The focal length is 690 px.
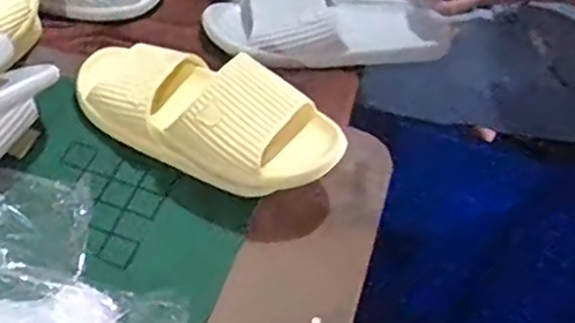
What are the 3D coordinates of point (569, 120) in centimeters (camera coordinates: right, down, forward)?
(33.3, -5.0, 92.7)

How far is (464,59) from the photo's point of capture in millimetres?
891

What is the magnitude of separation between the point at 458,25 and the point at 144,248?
1.633 ft

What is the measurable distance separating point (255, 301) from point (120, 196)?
16.2 centimetres

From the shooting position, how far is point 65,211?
603 millimetres

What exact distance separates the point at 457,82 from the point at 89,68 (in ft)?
1.504

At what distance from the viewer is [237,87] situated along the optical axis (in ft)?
2.087

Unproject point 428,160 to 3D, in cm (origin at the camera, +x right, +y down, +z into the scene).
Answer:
(18.4, -0.1, 100.0)

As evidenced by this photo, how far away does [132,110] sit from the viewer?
0.658 meters

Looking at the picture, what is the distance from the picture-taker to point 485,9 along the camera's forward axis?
892 mm

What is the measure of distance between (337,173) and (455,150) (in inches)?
14.29

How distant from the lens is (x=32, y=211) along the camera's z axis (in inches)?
23.41

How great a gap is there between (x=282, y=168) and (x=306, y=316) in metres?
0.127

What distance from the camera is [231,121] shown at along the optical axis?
620 mm

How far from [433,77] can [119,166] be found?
1.435ft

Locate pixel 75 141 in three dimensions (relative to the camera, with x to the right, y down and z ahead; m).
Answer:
(-0.217, -0.021, 0.686)

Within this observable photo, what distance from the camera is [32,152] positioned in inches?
25.94

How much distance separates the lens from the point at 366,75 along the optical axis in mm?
930
